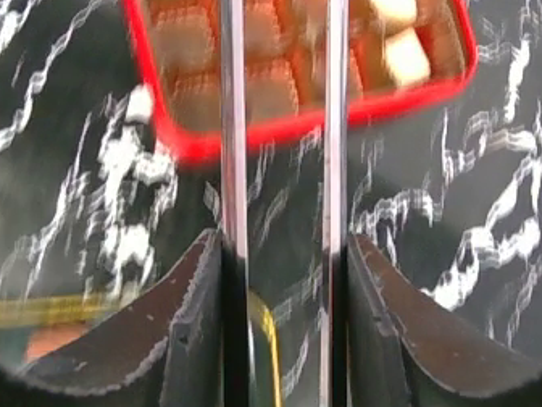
Looking through the camera, the spot at pixel (x=28, y=92) is about 36.4 cm away.
Relative to the camera, the spot at pixel (x=118, y=63) sits at a depth of 37.4 cm.
Of the spot at pixel (x=523, y=16) and the spot at pixel (x=389, y=99), nearest the camera position is the spot at pixel (x=389, y=99).
The spot at pixel (x=271, y=286) is at a depth of 38.4 cm.
The photo places the spot at pixel (x=305, y=76) at a depth of 38.2 cm.
